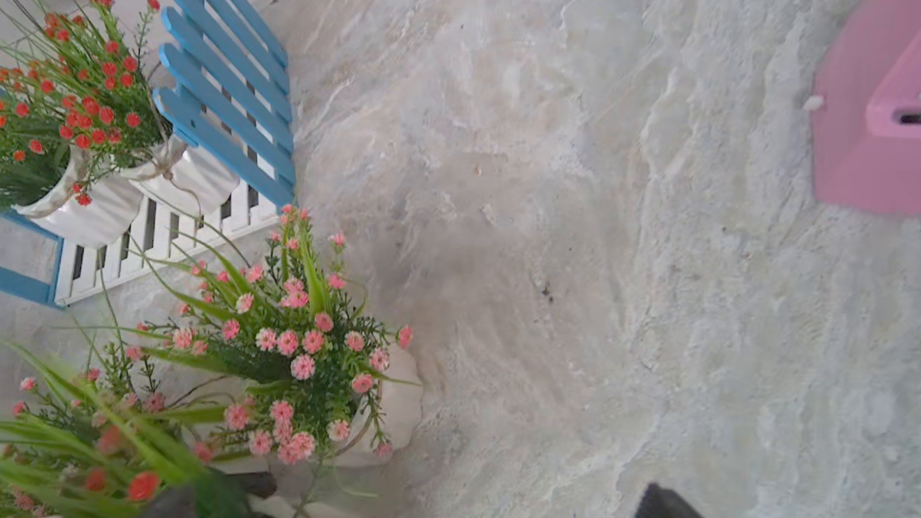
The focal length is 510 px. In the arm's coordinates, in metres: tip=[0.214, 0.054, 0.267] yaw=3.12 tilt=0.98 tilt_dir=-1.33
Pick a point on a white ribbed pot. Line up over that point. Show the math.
White ribbed pot: pixel (187, 179)
Spot straight below the gripper: (572, 496)
Offset right in the image ≈ -0.290 m
Offset up in the image ≈ 0.230 m
Image right, in the arm's axes = (cos(yaw), sin(yaw)) = (cos(3.12), sin(3.12)) = (-1.000, 0.022)
Image up, in the arm's axes = (-sin(yaw), cos(yaw)) = (-0.022, -1.000)
Move = offset right × image right + offset up × image up = -0.290 × (-1.000, 0.022) + 0.230 × (-0.022, -1.000) = (0.285, -0.236) m
Target = tip + move = (0.214, 0.054) + (0.285, -0.236) = (0.499, -0.182) m
Distance to move = √(0.285² + (-0.236)²) = 0.370 m
Lined up before the move (within 0.02 m)? 0.370 ≥ 0.02, so no
